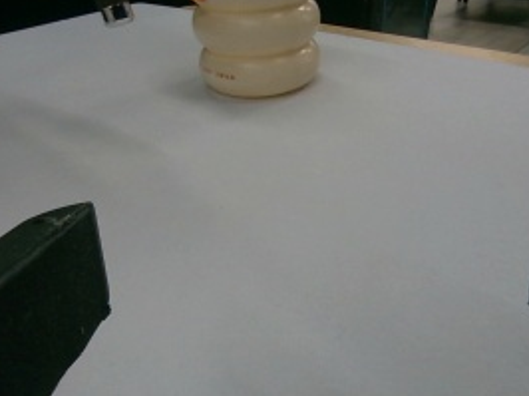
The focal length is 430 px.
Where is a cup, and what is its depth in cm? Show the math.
Pixel: (257, 40)
Opposite edges: (201, 41), (315, 41)
Apparent size = 315 − 201 = 114 px
Actual size ≈ 8.9 cm
Distance from the camera = focal length × actual size / apparent size = 430 × 8.9 / 114 = 33.6 cm
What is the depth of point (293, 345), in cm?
16.1
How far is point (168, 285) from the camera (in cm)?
18.9
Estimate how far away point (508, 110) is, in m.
0.31
